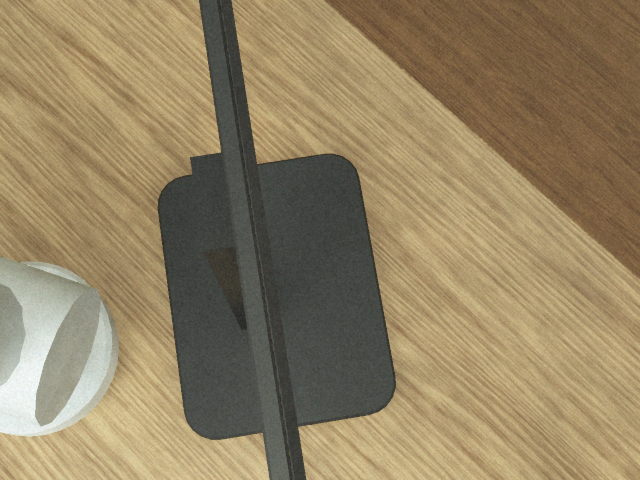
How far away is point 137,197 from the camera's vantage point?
86.2 centimetres

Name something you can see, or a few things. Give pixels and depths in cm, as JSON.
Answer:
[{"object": "monitor", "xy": [306, 273], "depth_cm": 83.5}]

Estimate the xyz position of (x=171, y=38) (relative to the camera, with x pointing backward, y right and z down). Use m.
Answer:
(-0.897, -0.130, -0.176)

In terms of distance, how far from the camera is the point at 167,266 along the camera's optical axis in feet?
2.745

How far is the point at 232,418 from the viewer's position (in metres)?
0.806

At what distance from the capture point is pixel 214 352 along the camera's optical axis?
81.9 centimetres

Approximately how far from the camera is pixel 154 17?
90.2cm

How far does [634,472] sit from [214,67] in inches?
22.02

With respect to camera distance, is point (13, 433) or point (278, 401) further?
point (13, 433)

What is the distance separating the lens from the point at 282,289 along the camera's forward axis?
32.73 inches

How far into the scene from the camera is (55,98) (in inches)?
34.79

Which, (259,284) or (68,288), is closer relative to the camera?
(259,284)

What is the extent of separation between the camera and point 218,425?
805mm

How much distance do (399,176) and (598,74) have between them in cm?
86.2

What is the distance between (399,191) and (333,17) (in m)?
0.169

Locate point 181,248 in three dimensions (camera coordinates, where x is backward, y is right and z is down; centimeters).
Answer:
(-84.0, -11.4, 0.7)

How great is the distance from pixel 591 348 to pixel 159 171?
386 mm

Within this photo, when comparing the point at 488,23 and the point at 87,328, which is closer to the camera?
the point at 87,328
